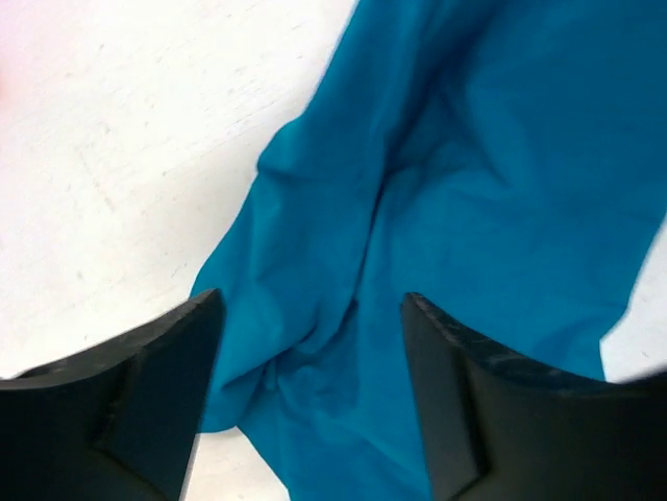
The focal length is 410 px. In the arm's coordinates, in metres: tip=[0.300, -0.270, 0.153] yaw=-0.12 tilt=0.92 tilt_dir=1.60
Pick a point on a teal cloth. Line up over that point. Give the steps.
Teal cloth: pixel (471, 162)
Spot straight below the gripper: (352, 284)
Gap right in the picture ≈ 0.073 m
Gap up in the picture ≈ 0.074 m
Picture right, in the arm's axes = (cos(yaw), sin(yaw)) = (cos(-0.12), sin(-0.12)) = (0.993, -0.120)
Picture up, in the arm's axes = (-sin(yaw), cos(yaw)) = (0.120, 0.993)
Move = gap right × picture right + gap up × picture up = 0.073 × (0.993, -0.120) + 0.074 × (0.120, 0.993) = (0.081, 0.065) m
New position = tip + move = (0.300, -0.270) + (0.081, 0.065) = (0.381, -0.205) m
Length of the move = √(0.081² + 0.065²) = 0.104 m
Lined up before the move (within 0.02 m)? 0.104 ≥ 0.02, so no
